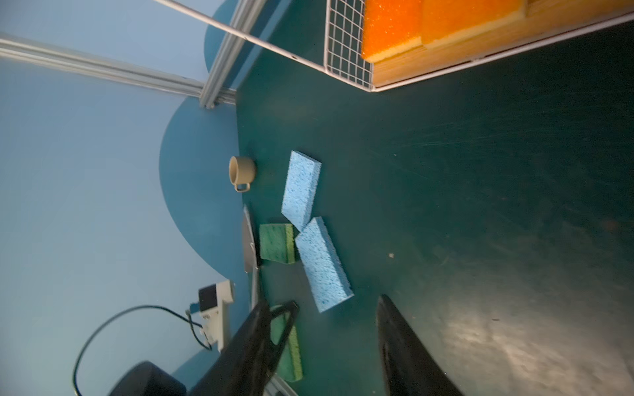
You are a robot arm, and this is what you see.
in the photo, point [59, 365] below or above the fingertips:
below
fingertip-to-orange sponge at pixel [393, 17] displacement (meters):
0.073 right / 0.130 up / 0.208 forward
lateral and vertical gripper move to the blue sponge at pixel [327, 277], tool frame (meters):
0.013 right / 0.176 down
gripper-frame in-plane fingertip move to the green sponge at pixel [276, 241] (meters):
0.087 left / 0.207 down
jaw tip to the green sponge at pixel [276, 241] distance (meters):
0.371
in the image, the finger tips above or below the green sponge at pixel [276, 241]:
below
